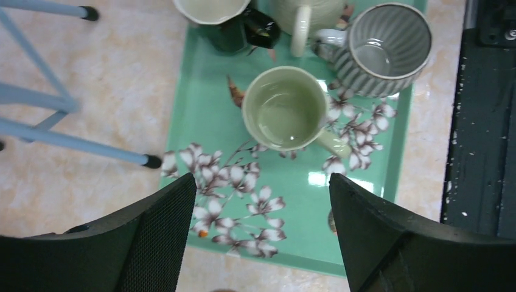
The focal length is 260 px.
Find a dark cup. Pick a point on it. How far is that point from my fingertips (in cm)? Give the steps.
Where the fingertips would meet: at (262, 180), depth ≈ 14.9 cm
Dark cup: at (251, 28), depth ≈ 27.6 cm
Ahead = object depth - fingertip depth = 27.6 - 14.9 = 12.7 cm
Right of the fingertips ≈ -1.1 cm
Down from the fingertips ≈ -14.3 cm
Distance = sqrt(ahead^2 + right^2 + down^2) = sqrt(12.7^2 + (-1.1)^2 + (-14.3)^2) = 19.2 cm
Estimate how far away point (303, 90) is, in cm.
29.9
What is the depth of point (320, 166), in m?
0.35
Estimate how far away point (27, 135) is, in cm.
22.9
